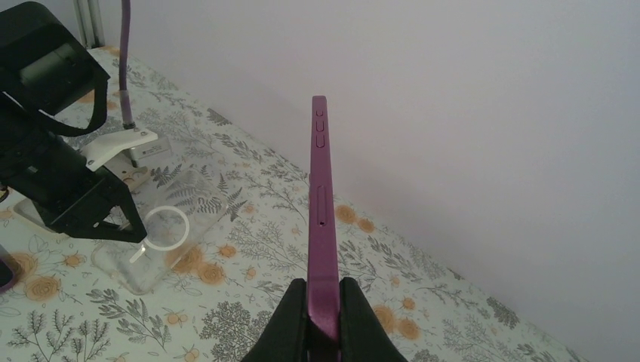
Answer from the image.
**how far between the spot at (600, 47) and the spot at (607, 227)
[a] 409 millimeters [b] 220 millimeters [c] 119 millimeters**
b

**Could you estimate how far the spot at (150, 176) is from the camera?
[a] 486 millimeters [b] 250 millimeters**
a

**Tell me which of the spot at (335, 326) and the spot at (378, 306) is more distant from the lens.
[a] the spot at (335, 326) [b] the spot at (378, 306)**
b

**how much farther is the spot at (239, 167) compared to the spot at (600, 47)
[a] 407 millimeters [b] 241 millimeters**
b

